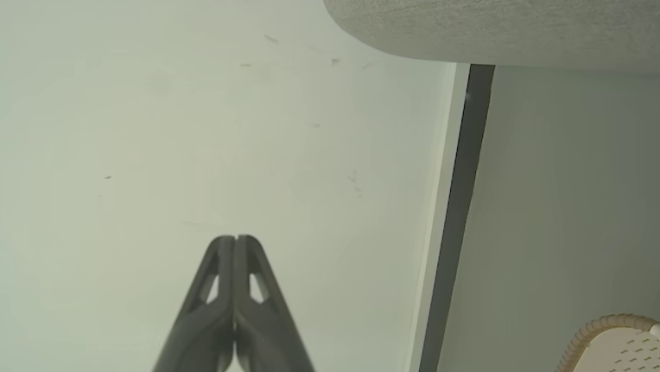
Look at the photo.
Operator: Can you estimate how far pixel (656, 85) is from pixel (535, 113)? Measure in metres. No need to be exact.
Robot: 0.16m.
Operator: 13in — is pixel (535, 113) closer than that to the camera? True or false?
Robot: False.
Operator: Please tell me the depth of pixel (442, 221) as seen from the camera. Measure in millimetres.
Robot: 751mm.
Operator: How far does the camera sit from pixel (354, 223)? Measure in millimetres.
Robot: 717mm.
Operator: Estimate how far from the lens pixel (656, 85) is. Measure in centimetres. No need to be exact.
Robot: 47cm.
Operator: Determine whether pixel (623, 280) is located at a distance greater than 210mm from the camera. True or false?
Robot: True.
